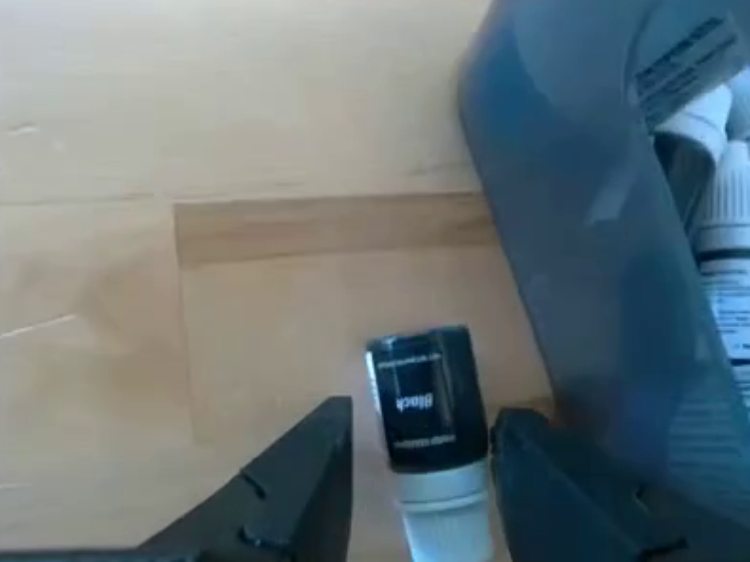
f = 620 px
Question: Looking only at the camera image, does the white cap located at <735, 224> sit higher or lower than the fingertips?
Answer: Higher.

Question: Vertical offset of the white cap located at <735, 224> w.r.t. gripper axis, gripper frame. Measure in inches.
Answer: Up: 1.3 inches.

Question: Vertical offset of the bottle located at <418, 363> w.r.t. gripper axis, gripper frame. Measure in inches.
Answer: Up: 0.5 inches.

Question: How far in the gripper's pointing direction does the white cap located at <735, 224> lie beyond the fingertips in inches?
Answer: Roughly 0.4 inches.

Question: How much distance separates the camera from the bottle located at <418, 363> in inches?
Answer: Roughly 4.0 inches.

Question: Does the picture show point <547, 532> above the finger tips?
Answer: No.

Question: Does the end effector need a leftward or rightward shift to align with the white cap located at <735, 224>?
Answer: Right.

